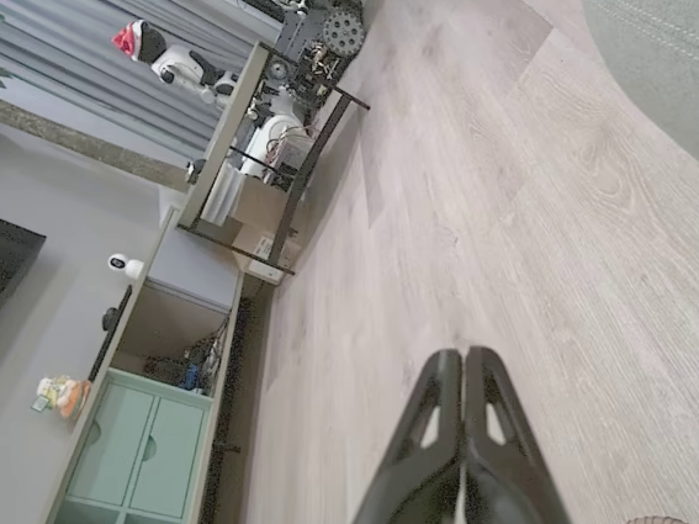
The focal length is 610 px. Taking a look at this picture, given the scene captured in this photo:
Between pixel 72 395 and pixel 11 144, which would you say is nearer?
pixel 72 395

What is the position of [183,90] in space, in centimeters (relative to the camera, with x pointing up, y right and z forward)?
(100.6, -95.3, 386.7)

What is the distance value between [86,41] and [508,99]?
126.53 inches

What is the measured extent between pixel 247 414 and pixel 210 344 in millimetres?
310

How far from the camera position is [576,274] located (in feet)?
2.792

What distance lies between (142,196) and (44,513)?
6.732 ft

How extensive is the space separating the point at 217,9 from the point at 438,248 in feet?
9.619

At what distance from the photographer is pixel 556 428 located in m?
0.757

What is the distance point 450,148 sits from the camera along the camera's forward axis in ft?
4.939

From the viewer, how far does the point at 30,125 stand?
3236 millimetres

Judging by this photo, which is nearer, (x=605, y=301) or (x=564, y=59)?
(x=605, y=301)

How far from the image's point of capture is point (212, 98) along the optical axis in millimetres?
3553

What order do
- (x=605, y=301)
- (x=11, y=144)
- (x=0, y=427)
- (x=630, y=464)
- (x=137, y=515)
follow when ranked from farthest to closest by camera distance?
(x=11, y=144) → (x=0, y=427) → (x=137, y=515) → (x=605, y=301) → (x=630, y=464)

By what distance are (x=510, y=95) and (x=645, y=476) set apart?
0.911 metres

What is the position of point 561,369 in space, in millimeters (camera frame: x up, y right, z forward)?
(-147, 287, 798)

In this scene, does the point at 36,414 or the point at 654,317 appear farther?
the point at 36,414

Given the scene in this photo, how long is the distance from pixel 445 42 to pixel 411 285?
2.943 ft

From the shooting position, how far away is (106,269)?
114.17 inches

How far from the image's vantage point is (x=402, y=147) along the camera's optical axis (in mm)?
1886

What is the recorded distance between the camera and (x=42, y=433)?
218.7 cm

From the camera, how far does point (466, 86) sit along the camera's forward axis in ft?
5.153

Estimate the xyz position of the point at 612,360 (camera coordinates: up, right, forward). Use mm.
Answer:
(-123, 323, 716)

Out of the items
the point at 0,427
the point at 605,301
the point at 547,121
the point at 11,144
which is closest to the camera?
the point at 605,301
